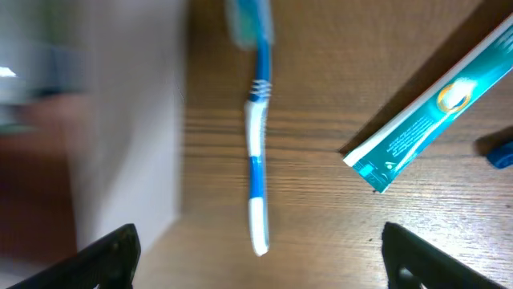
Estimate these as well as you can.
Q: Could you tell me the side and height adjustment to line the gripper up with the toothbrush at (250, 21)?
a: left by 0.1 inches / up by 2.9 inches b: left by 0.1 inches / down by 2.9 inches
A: a
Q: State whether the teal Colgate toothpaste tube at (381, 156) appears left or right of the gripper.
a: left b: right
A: b
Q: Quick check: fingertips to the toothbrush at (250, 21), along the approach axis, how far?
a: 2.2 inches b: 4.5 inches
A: b
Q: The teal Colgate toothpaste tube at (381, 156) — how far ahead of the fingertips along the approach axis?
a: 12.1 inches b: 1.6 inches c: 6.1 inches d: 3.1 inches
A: d
